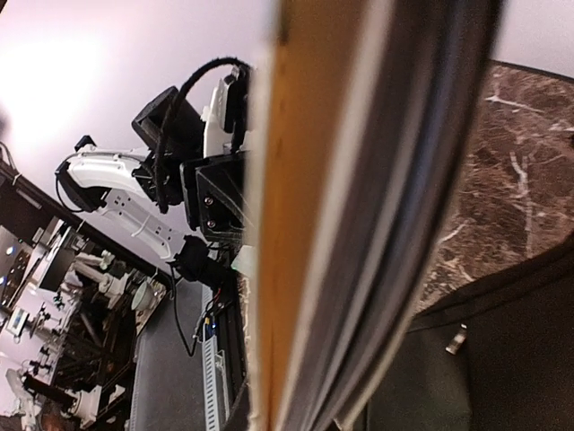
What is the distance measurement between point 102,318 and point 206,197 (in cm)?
376.6

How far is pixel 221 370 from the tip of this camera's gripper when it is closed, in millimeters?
499

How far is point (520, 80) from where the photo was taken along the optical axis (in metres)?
0.37

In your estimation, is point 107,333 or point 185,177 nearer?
point 185,177

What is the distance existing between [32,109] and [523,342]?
103.5cm

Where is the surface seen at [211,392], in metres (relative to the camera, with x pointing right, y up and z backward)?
(-0.127, -0.332, -0.503)

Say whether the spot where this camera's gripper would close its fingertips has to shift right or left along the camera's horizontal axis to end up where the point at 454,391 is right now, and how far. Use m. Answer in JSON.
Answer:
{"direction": "right", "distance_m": 0.153}

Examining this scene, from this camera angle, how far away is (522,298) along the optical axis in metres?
0.20

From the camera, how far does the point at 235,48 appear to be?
66.2 cm

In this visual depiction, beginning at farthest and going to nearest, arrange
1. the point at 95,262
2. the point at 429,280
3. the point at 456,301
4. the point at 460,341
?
the point at 95,262 > the point at 429,280 > the point at 456,301 > the point at 460,341

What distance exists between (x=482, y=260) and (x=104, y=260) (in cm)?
149.3

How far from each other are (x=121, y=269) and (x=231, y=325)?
1.08 m

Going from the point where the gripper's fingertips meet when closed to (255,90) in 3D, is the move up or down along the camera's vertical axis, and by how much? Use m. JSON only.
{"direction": "up", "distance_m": 0.148}

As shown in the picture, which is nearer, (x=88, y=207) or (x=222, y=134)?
(x=222, y=134)

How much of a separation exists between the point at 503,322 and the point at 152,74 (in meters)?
0.80

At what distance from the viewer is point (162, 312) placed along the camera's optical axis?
2.952 feet

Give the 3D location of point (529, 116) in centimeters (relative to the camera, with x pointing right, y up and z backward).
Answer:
(36.6, 14.5, -32.8)

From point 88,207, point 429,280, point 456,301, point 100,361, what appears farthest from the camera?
point 100,361

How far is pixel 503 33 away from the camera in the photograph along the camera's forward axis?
1.228ft

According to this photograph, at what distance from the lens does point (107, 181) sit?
42.0 centimetres

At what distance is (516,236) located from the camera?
27.7cm

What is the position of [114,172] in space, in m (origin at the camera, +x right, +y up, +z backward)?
(-0.237, 0.062, -0.397)

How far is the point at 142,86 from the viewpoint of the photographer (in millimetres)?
662

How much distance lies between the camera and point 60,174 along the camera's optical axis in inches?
16.89

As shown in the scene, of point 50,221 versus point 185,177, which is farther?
point 50,221

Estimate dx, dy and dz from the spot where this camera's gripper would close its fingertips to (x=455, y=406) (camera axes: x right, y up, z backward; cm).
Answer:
(15.1, -11.1, -10.5)

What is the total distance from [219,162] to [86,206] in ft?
1.33
